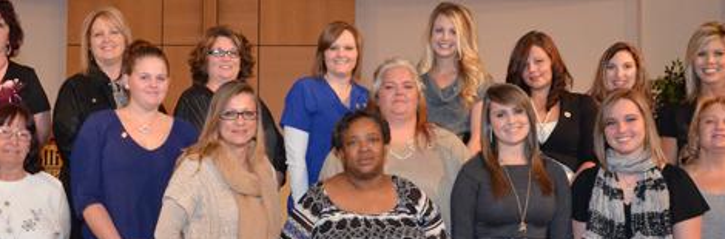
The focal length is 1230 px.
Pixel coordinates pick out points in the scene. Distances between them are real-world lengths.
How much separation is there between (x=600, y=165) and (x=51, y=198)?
1776 mm

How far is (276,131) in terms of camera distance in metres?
4.83

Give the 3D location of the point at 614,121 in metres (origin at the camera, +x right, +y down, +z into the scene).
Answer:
(0.79, 0.01, 3.89)

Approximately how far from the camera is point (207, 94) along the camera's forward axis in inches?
179

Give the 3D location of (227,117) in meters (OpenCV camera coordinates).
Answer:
(-0.43, -0.01, 3.87)

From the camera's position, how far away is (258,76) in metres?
11.0

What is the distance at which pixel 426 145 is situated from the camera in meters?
4.12

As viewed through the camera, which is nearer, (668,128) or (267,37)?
(668,128)

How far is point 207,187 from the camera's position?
12.5 ft

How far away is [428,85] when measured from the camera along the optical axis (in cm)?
469

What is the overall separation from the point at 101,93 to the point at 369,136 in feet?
4.44

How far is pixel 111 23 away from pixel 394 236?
1621 millimetres

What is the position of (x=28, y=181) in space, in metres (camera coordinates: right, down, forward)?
(-1.08, 0.20, 3.93)

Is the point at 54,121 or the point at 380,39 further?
the point at 380,39

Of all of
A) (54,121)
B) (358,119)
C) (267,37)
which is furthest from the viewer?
(267,37)

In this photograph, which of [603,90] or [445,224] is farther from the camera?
[603,90]

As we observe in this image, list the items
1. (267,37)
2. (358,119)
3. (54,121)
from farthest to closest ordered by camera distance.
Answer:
(267,37), (54,121), (358,119)

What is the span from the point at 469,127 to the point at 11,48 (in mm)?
1771

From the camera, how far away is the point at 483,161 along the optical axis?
383 centimetres

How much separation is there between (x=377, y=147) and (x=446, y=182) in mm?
518

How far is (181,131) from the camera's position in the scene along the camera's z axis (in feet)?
13.5

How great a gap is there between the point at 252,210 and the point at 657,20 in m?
8.24

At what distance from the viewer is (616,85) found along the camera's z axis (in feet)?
15.6
